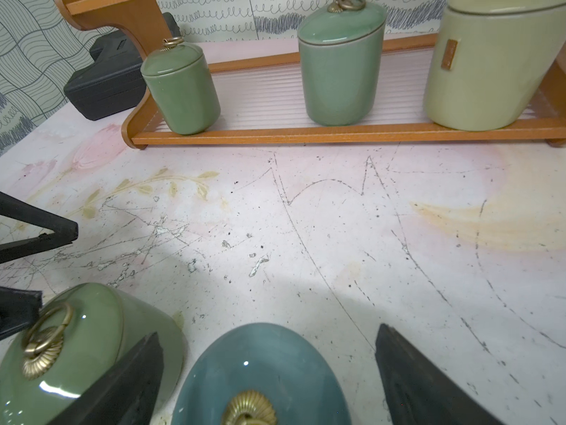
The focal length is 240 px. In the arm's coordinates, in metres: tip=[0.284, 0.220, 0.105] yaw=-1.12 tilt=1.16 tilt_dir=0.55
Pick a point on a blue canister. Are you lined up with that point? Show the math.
Blue canister: at (262, 367)
Where the gripper would land if lowered vertically: (273, 348)
Offset right in the picture ≈ -0.004 m
Offset up in the picture ≈ -0.007 m
Picture right, in the arm's axes = (cos(yaw), sin(yaw)) = (cos(-1.12), sin(-1.12)) = (0.436, -0.900)
Picture up, in the arm's axes = (-sin(yaw), cos(yaw)) = (0.900, 0.436)
Move = offset right × picture right + offset up × picture up = -0.004 × (0.436, -0.900) + (-0.007) × (0.900, 0.436) = (-0.008, 0.001) m
Target = tip + move = (0.284, 0.220) + (-0.008, 0.001) = (0.276, 0.221) m
Distance to move = √((-0.008)² + 0.001²) = 0.008 m
Lined up (within 0.02 m)? 0.008 < 0.02, so yes
